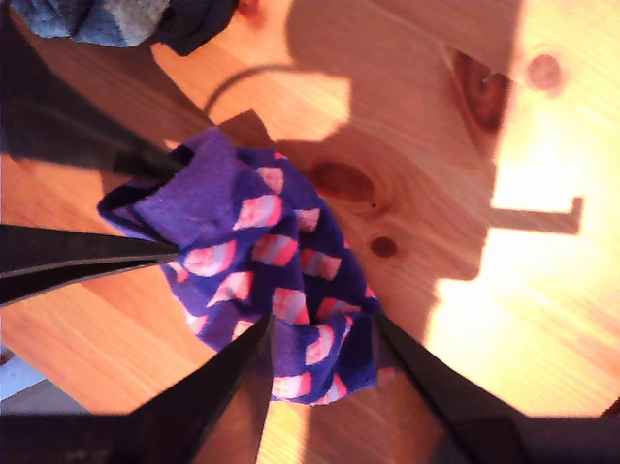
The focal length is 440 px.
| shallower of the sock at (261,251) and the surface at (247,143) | The sock at (261,251) |
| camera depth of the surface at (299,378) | 20.1 centimetres |
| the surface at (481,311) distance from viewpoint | 22.7 centimetres |
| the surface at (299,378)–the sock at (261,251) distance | 6.0 centimetres |
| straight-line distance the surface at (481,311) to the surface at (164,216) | 16.2 centimetres |
